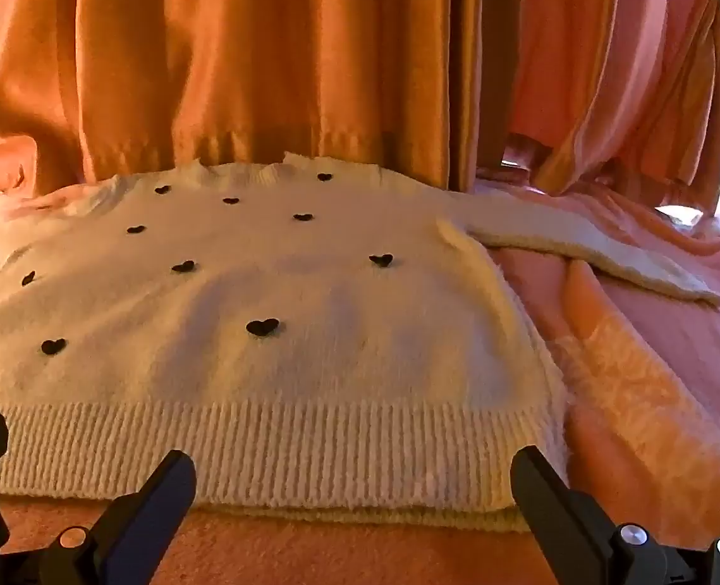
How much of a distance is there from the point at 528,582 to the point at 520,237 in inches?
13.58

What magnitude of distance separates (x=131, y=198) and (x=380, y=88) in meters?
0.356

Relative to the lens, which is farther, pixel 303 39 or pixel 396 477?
pixel 303 39

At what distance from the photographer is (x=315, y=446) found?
0.176 metres

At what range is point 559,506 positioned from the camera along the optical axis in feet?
0.244

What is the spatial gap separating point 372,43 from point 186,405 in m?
0.461

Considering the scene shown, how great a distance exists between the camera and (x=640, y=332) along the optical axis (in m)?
0.306

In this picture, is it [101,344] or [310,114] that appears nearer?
[101,344]

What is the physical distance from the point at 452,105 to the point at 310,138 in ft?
0.696

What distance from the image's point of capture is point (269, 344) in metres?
0.231

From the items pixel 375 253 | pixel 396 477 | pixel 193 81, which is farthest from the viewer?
pixel 193 81

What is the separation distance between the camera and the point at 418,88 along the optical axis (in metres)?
0.456

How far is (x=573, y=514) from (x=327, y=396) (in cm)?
14.7

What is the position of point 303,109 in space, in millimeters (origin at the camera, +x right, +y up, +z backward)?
(-79, 268, -523)

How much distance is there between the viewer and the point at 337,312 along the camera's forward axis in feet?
0.849

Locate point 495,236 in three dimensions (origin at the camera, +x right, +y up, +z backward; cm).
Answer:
(14.4, 6.2, -39.7)

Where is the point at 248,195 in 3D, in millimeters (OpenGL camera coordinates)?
(-134, 121, -453)

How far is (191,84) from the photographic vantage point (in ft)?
1.515

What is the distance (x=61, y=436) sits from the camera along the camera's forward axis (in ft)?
0.523

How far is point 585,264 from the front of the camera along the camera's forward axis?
368 mm

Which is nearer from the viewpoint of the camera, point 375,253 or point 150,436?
point 150,436

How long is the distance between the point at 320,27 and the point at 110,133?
13.08 inches

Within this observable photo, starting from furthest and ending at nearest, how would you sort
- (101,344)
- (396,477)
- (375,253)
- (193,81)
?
(193,81) → (375,253) → (101,344) → (396,477)
